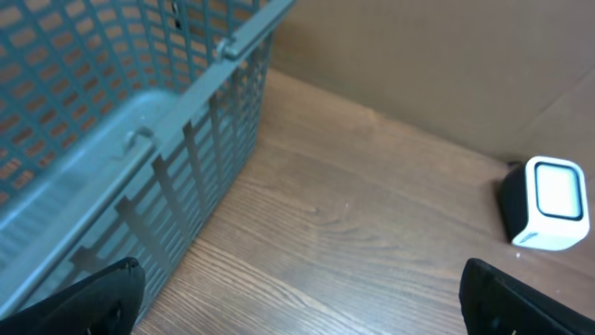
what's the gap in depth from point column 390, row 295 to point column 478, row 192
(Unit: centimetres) 11.3
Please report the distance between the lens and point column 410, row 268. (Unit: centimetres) 43.0
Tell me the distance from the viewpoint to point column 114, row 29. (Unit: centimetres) 42.1
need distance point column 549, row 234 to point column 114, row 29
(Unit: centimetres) 68.5
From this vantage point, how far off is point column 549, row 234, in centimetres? 43.0
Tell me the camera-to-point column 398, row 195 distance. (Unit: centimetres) 49.7
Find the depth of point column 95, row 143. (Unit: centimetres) 45.8
